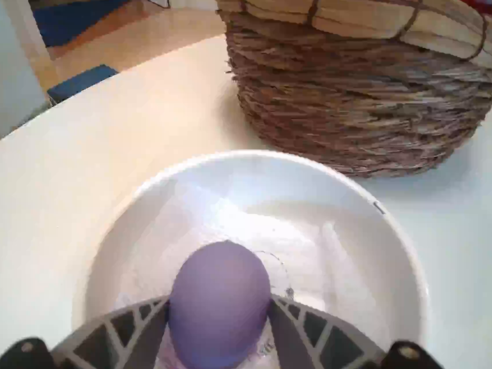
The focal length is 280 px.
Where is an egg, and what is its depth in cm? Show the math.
Pixel: (220, 293)
Opposite edges: (171, 292), (263, 325)
Apparent size = √((263 − 171)² + (325 − 292)²) = 98 px
Actual size ≈ 3.8 cm
Depth = focal length × actual size ÷ apparent size = 280 × 3.8 ÷ 98 = 10.9 cm
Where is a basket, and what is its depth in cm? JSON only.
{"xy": [367, 75], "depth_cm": 13.0}
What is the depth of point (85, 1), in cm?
329.4
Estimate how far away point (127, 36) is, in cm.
239.7
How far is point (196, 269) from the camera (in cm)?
10.7
